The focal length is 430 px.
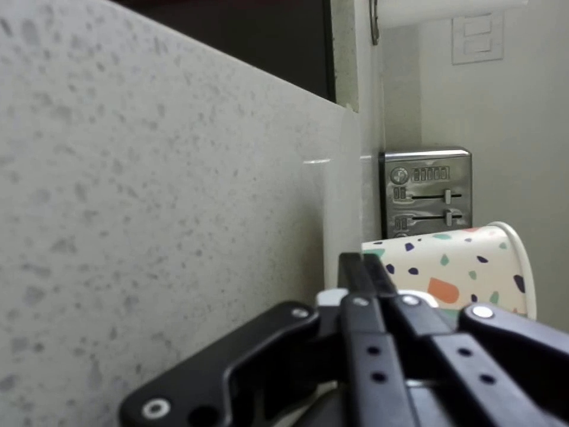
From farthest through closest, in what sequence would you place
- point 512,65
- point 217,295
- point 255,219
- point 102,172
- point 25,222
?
point 512,65 > point 255,219 > point 217,295 > point 102,172 > point 25,222

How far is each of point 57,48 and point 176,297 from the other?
0.07 m

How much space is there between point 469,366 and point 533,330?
1.24 inches

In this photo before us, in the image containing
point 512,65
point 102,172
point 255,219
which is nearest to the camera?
point 102,172

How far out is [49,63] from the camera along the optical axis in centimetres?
8.3

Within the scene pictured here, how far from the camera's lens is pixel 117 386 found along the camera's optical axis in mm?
100

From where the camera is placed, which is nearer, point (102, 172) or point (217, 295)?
point (102, 172)

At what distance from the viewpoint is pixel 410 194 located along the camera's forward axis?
96.4 centimetres

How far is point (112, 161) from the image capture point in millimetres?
101

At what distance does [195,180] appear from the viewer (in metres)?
0.14

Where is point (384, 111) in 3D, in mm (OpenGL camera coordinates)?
(281, 287, -1233)

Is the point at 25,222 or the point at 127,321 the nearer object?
the point at 25,222

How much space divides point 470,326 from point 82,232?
0.292 ft

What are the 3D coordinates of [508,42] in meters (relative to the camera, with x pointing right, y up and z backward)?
(0.573, 0.438, -1.137)

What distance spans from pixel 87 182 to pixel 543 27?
1314mm

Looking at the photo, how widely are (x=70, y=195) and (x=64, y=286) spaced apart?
19 mm

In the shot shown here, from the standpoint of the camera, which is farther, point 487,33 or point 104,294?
point 487,33

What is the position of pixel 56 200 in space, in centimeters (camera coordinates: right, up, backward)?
(-4.5, 0.3, -8.4)

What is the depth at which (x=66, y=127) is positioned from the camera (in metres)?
0.09

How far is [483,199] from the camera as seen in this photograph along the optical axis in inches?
47.42

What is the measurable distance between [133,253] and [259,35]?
0.63 m

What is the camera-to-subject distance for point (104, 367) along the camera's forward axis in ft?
0.31

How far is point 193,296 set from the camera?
137mm
